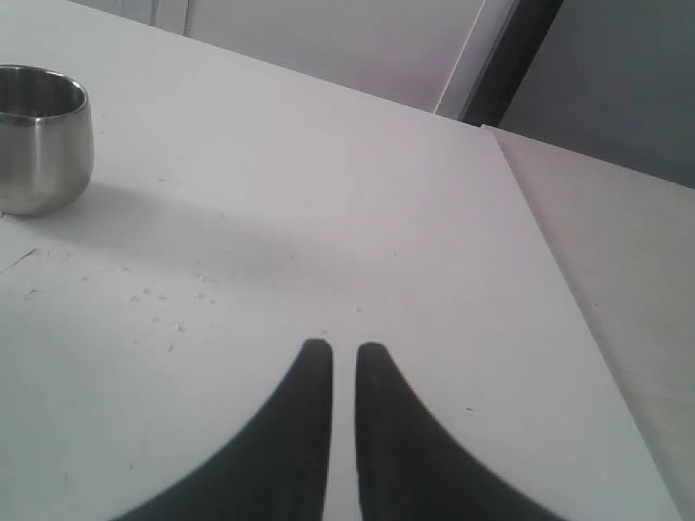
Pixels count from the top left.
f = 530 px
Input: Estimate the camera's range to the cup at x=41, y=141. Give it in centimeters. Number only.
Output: 31.9
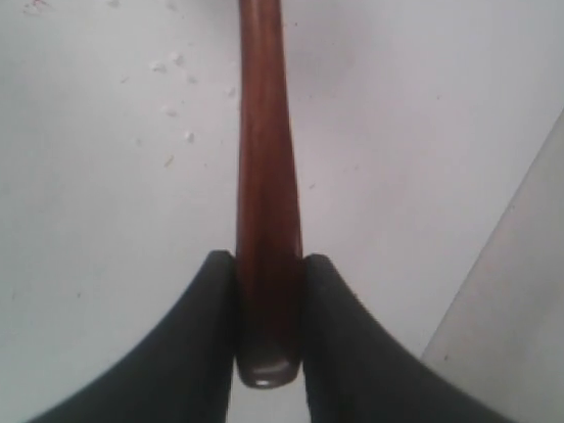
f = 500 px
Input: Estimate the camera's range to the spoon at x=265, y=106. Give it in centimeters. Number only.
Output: 11.4
